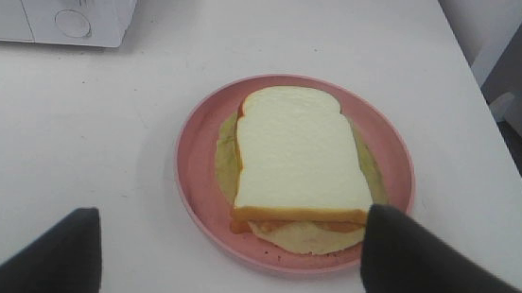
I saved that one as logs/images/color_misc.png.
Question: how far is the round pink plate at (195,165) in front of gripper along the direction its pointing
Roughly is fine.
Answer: Approx. 29cm.

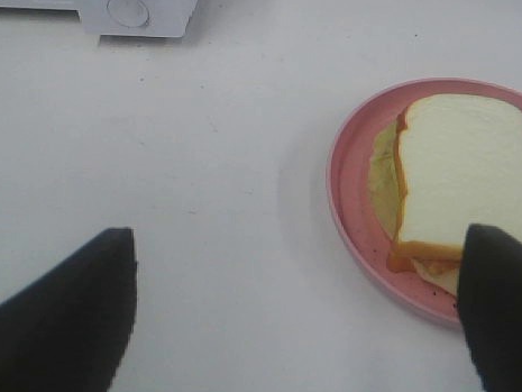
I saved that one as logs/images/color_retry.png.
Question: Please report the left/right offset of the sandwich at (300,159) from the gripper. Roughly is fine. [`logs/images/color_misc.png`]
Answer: Right 6cm.

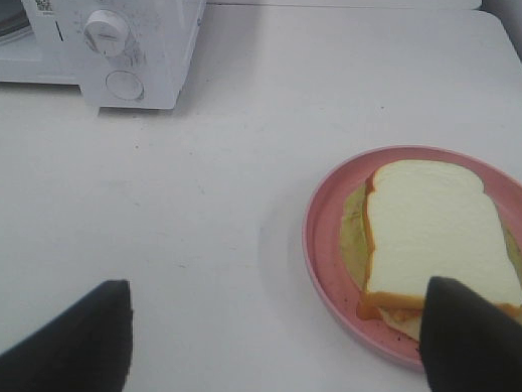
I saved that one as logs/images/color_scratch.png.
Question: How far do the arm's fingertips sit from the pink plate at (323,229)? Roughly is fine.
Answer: Approx. 31cm.

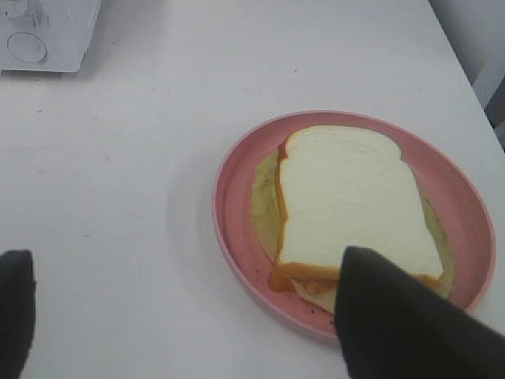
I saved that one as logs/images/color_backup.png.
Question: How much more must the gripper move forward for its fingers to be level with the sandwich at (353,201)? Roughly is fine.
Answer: Approx. 24cm.

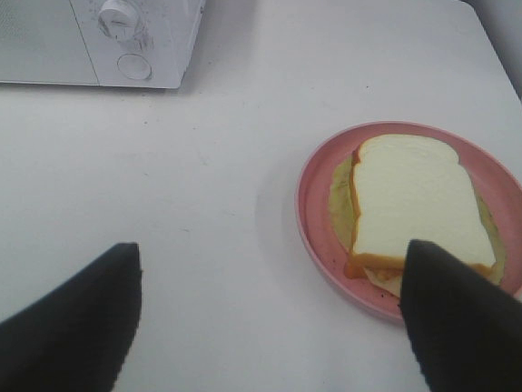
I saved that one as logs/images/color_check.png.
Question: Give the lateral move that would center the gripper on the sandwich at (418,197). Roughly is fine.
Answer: Right 13cm.

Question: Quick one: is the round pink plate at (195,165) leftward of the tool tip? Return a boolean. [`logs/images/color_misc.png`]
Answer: True

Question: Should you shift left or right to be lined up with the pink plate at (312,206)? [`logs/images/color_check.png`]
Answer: Right.

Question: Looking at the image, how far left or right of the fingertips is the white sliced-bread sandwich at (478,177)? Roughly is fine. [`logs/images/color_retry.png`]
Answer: Right 13cm.

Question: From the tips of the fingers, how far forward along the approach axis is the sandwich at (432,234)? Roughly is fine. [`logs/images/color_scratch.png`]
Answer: Approx. 23cm.

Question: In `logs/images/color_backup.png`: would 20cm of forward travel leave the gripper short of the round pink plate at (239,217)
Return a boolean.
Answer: True

